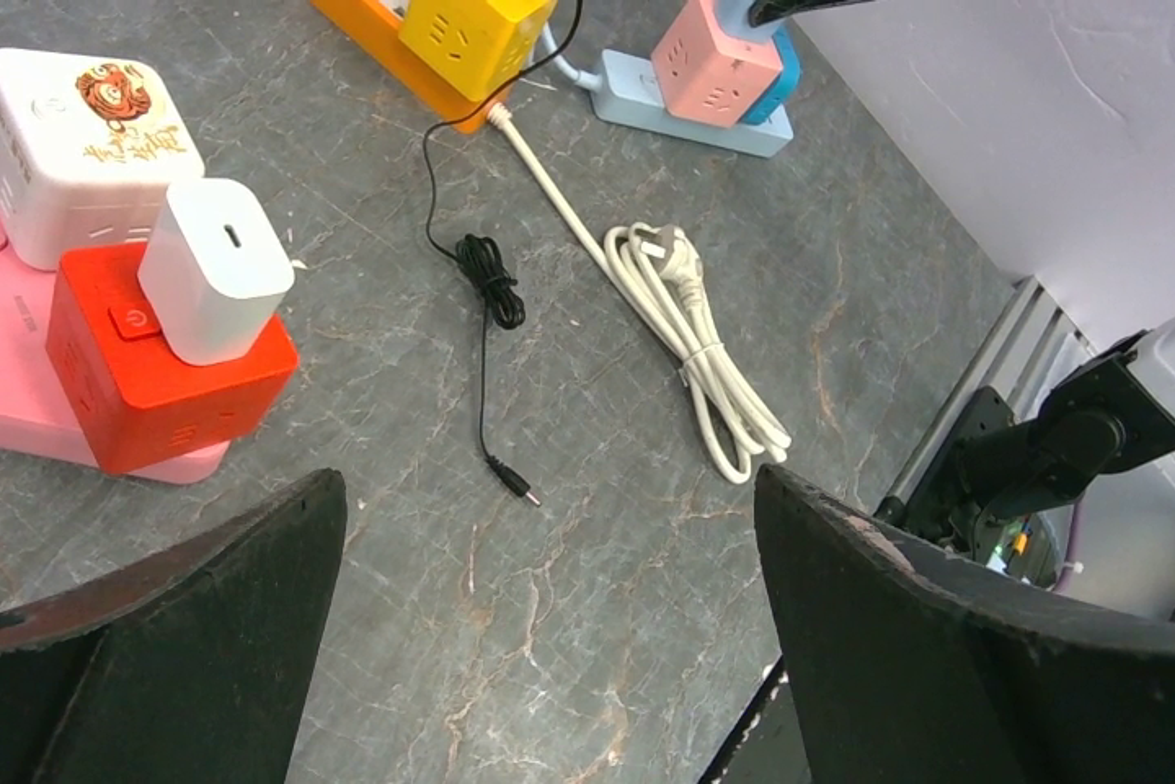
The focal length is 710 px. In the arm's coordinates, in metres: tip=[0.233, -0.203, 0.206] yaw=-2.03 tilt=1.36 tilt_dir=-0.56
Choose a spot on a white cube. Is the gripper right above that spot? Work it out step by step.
White cube: at (80, 139)
Spot straight below the gripper: (365, 618)
Gap right in the picture ~ -0.131 m
Gap up in the picture ~ 0.136 m
Picture right, in the arm's axes = (cos(yaw), sin(yaw)) = (cos(-2.03), sin(-2.03)) = (-0.443, -0.896)
Picture up, in the arm's axes = (-sin(yaw), cos(yaw)) = (0.896, -0.443)
Move = gap right * picture right + gap up * picture up = -0.131 * (-0.443, -0.896) + 0.136 * (0.896, -0.443) = (0.180, 0.057) m
New position = tip + move = (0.233, -0.203) + (0.180, 0.057) = (0.413, -0.146) m
Length of the move = sqrt(0.180**2 + 0.057**2) = 0.189 m
Lined up (within 0.02 m)? 0.189 >= 0.02, so no
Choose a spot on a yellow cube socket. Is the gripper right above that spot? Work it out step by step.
Yellow cube socket: at (470, 36)
Spot straight below the gripper: (365, 618)
Gap right in the picture ~ 0.008 m
Gap up in the picture ~ 0.292 m
Picture right, in the arm's axes = (cos(yaw), sin(yaw)) = (cos(-2.03), sin(-2.03)) = (-0.443, -0.896)
Picture up, in the arm's axes = (-sin(yaw), cos(yaw)) = (0.896, -0.443)
Move = gap right * picture right + gap up * picture up = 0.008 * (-0.443, -0.896) + 0.292 * (0.896, -0.443) = (0.258, -0.137) m
New position = tip + move = (0.233, -0.203) + (0.258, -0.137) = (0.491, -0.340) m
Length of the move = sqrt(0.258**2 + (-0.137)**2) = 0.292 m
Lined up (within 0.02 m)? 0.292 >= 0.02, so no
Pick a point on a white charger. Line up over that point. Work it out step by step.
White charger: at (216, 273)
Spot straight below the gripper: (365, 618)
Gap right in the picture ~ -0.077 m
Gap up in the picture ~ 0.071 m
Picture right, in the arm's axes = (cos(yaw), sin(yaw)) = (cos(-2.03), sin(-2.03)) = (-0.443, -0.896)
Picture up, in the arm's axes = (-sin(yaw), cos(yaw)) = (0.896, -0.443)
Move = gap right * picture right + gap up * picture up = -0.077 * (-0.443, -0.896) + 0.071 * (0.896, -0.443) = (0.098, 0.038) m
New position = tip + move = (0.233, -0.203) + (0.098, 0.038) = (0.331, -0.165) m
Length of the move = sqrt(0.098**2 + 0.038**2) = 0.105 m
Lined up before moving (within 0.02 m)? 0.105 >= 0.02, so no
